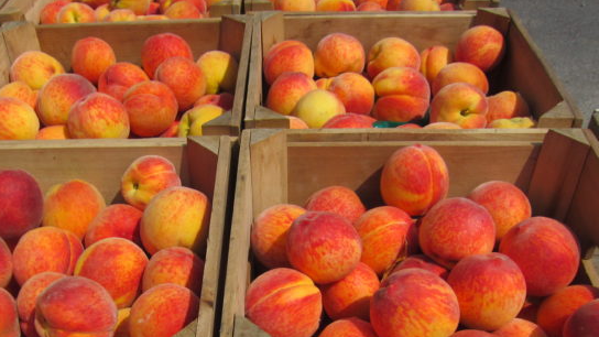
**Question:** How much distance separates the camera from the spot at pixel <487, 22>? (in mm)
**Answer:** Depth: 1132 mm.

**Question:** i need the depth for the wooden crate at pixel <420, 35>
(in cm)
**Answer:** Estimated at 116.9 cm.

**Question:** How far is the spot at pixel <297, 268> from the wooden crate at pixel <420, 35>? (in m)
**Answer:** 0.546 m

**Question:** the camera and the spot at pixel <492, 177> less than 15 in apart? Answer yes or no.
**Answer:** No

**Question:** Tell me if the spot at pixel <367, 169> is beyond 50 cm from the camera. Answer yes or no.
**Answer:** Yes

